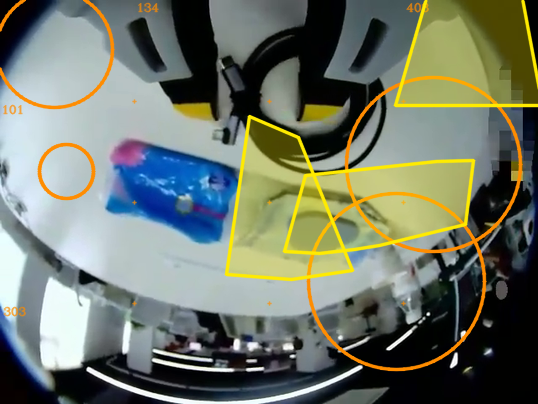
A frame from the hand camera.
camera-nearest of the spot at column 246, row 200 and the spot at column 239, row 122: the spot at column 239, row 122
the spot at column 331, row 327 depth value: 2.127 meters
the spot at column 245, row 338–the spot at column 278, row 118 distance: 4.620 meters
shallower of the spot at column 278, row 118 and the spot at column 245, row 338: the spot at column 278, row 118
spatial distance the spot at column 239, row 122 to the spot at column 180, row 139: 0.054 meters
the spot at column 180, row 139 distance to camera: 0.133 meters
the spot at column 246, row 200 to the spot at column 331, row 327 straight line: 3.026 meters
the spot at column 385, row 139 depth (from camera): 0.134 meters
